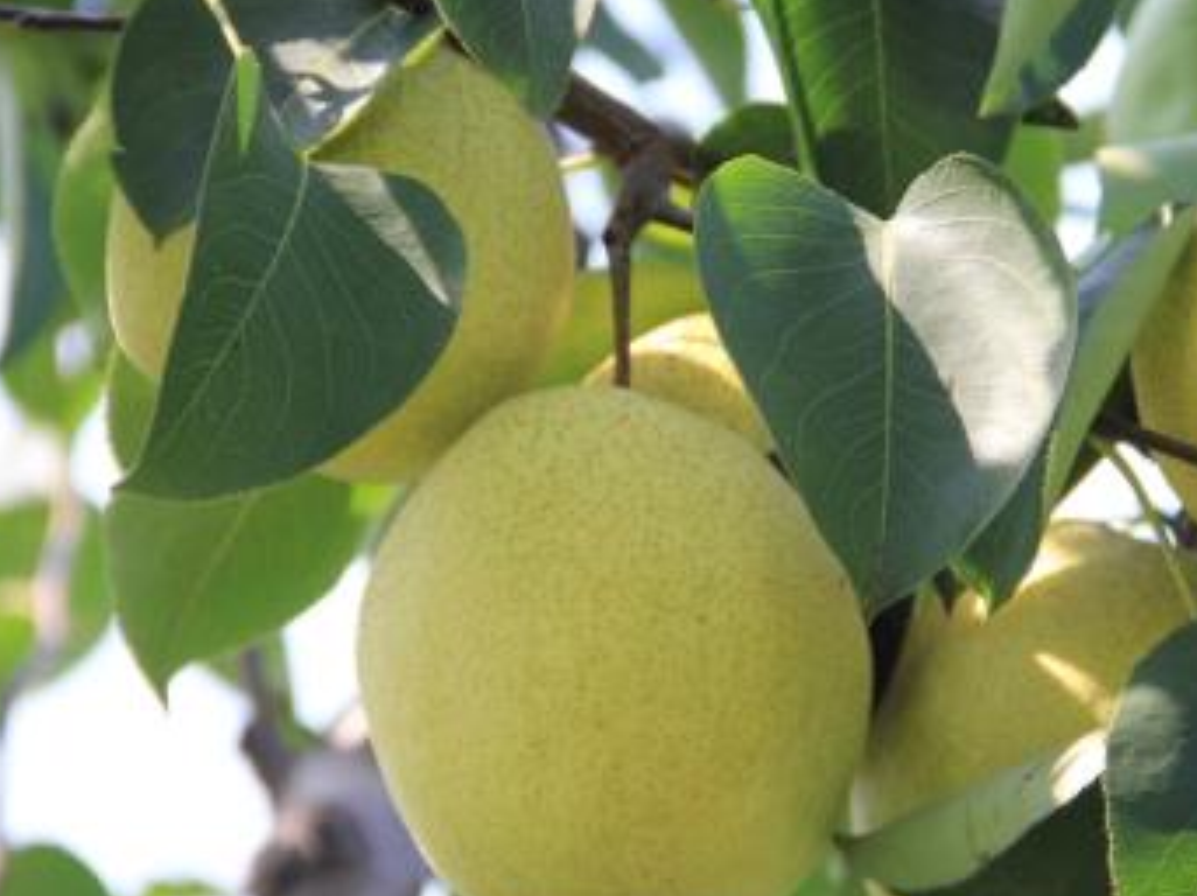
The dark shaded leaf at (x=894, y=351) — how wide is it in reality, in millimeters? 64 mm.
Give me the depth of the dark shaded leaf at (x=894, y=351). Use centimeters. 75.1 cm.
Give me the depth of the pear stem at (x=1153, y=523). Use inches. 33.1 in.
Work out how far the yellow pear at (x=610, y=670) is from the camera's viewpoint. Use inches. 30.9 in.
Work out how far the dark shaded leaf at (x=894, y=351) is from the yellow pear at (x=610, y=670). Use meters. 0.077 m.
